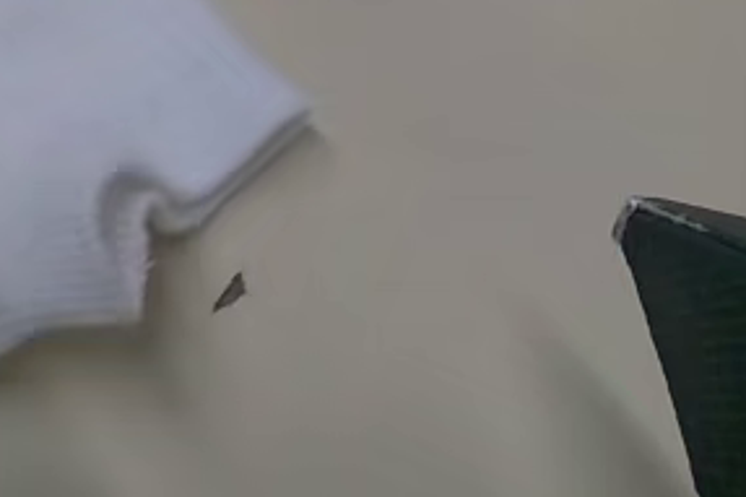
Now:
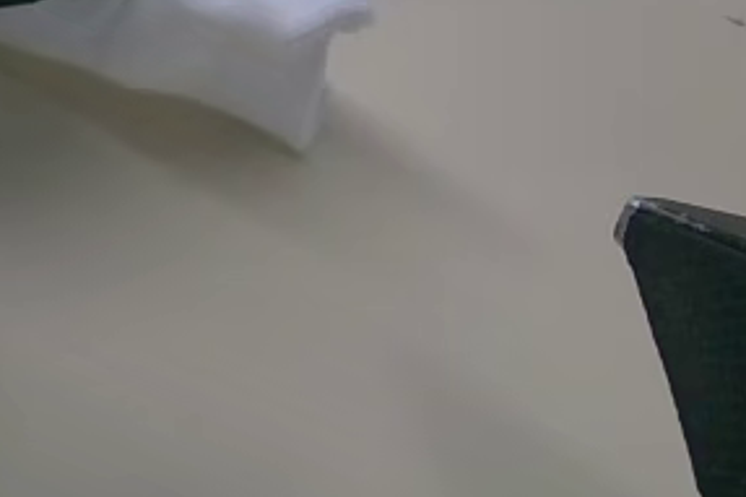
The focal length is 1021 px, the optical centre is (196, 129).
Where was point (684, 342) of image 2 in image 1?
on the gripper
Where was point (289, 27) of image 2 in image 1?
moved
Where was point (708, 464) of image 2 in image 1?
on the gripper
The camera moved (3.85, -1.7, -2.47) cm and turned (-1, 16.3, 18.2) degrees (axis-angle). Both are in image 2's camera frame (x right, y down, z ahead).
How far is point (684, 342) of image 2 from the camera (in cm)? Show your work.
Same point in image 1: it moves with the camera, so can't triangulate
Depth by eye ≈ 9.1 cm
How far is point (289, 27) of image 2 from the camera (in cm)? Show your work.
Same point in image 1: it moved, so can't triangulate
Depth by eye ≈ 17.8 cm
